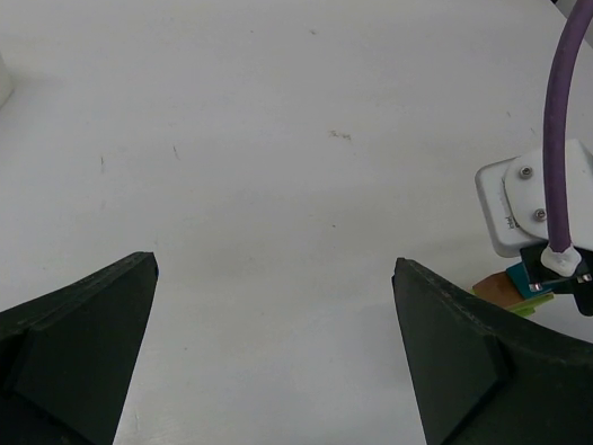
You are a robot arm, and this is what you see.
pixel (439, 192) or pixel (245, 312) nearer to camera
Pixel (245, 312) is nearer.
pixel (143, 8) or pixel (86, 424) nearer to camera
Pixel (86, 424) is nearer.
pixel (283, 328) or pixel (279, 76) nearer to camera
Pixel (283, 328) is nearer.
